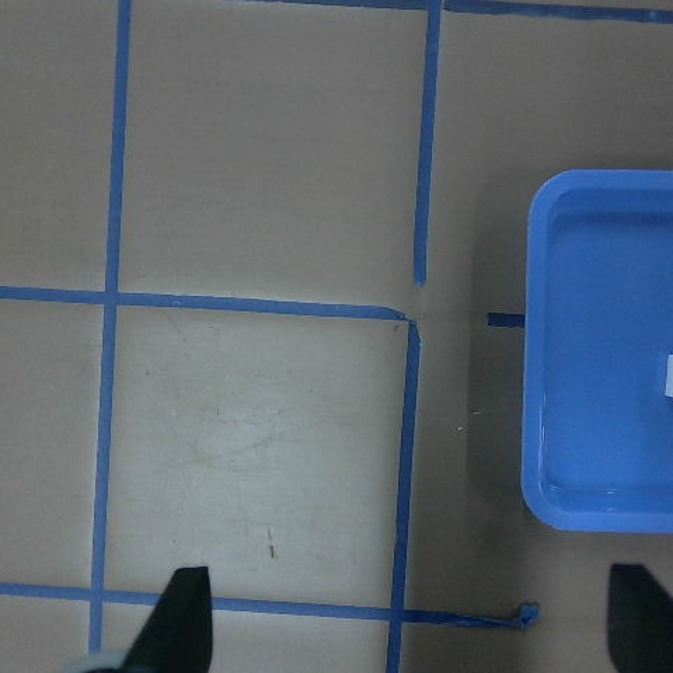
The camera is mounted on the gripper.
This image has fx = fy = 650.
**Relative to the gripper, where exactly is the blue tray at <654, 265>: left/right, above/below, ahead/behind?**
Right 21.1 cm; up 7.5 cm; forward 35.7 cm

